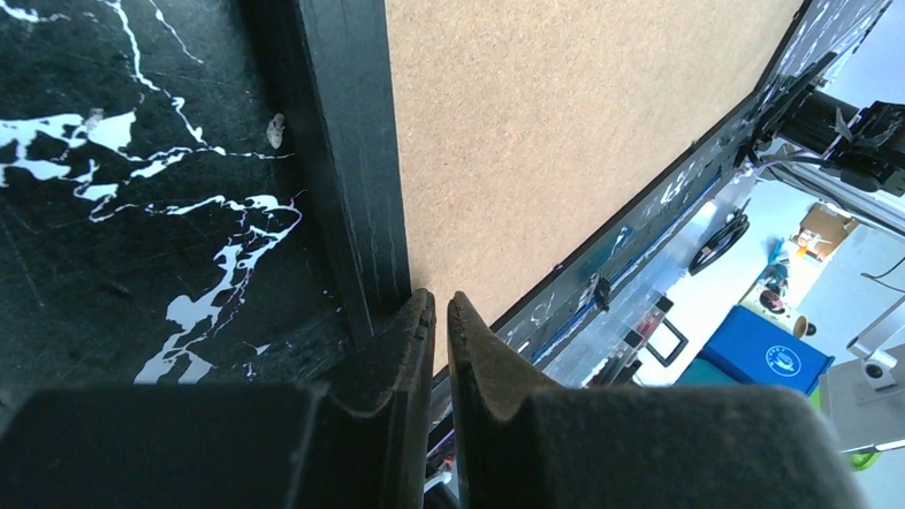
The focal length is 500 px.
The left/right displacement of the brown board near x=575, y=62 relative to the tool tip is 1.6 inches right.
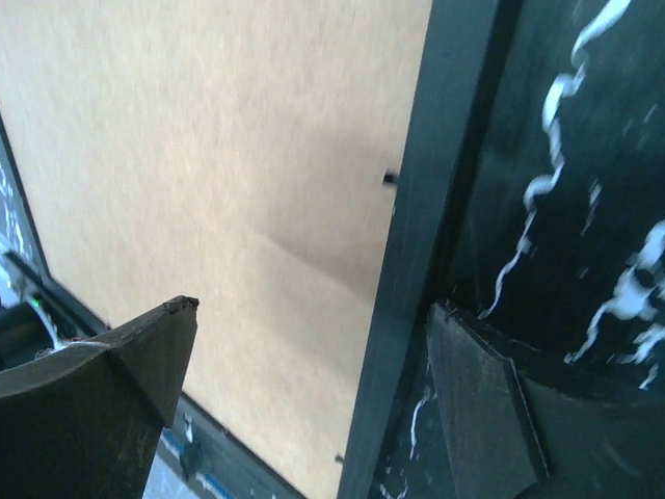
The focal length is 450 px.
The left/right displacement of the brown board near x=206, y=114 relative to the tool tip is 1.7 inches left.
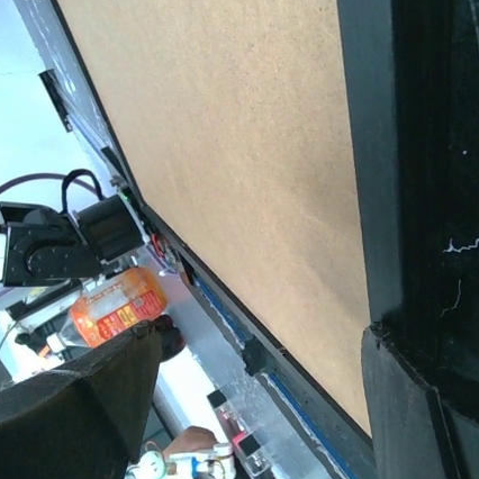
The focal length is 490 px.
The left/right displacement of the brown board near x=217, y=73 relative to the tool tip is 0.6 inches left.
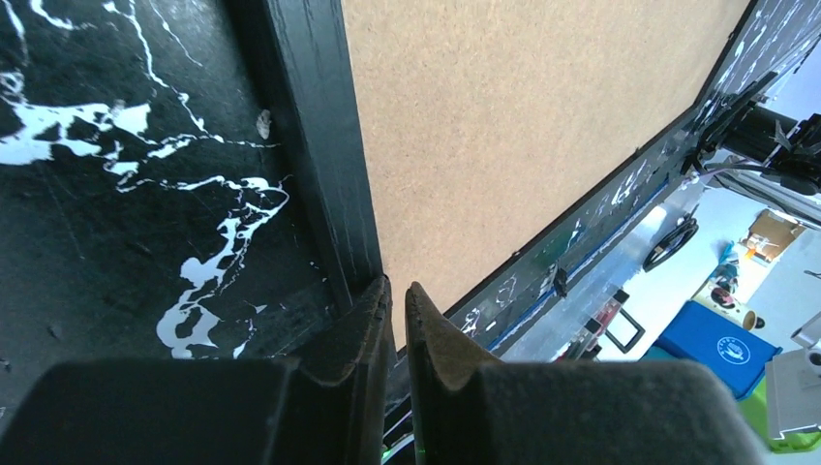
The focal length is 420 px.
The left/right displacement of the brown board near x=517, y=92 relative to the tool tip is 1.7 inches right.
